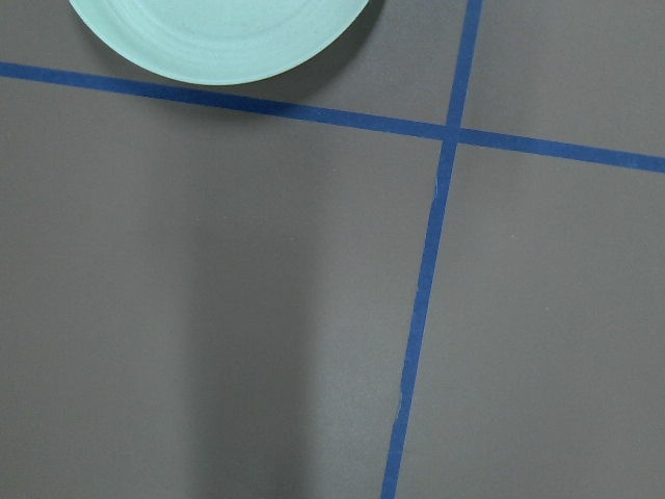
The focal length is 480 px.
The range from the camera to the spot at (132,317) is 35.5 cm.
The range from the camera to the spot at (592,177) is 32.8 cm.
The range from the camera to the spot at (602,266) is 33.3 cm.
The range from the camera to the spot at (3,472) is 37.1 cm.
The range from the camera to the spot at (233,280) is 34.8 cm.
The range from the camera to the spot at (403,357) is 34.6 cm.
